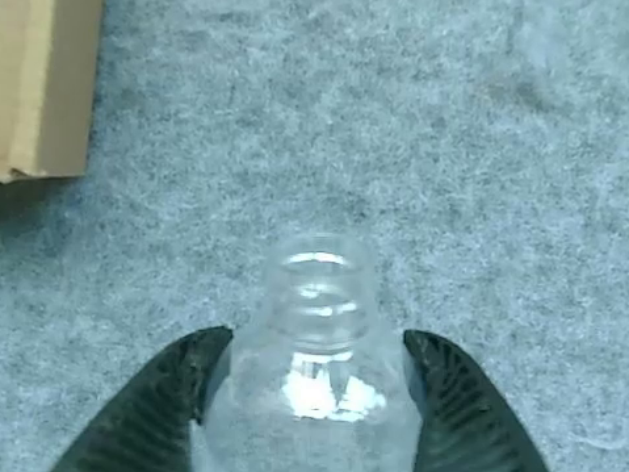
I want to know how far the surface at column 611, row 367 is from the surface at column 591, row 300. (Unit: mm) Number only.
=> 23
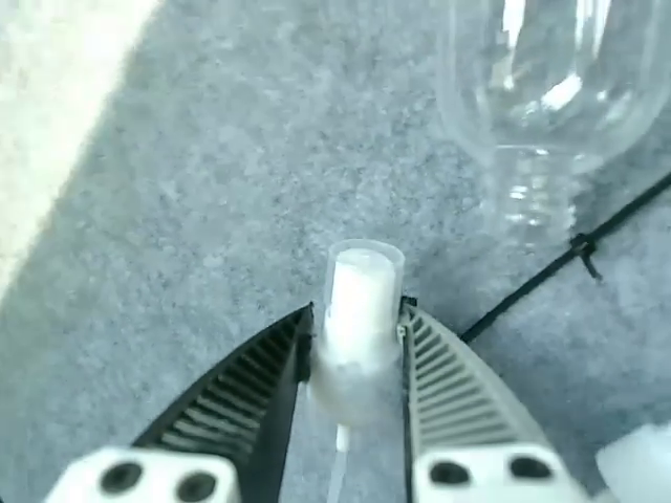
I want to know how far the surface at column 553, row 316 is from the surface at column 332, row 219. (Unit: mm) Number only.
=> 66
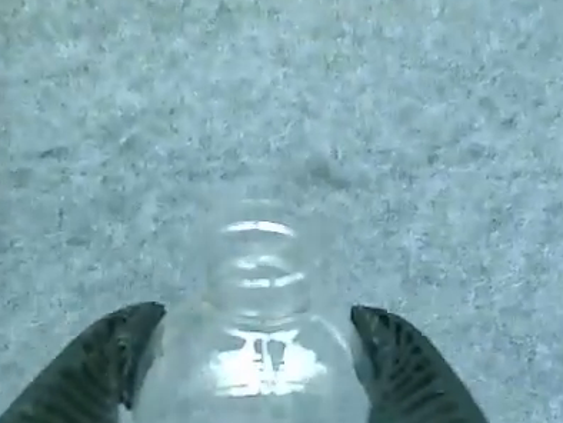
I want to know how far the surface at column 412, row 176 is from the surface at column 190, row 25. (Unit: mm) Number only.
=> 92
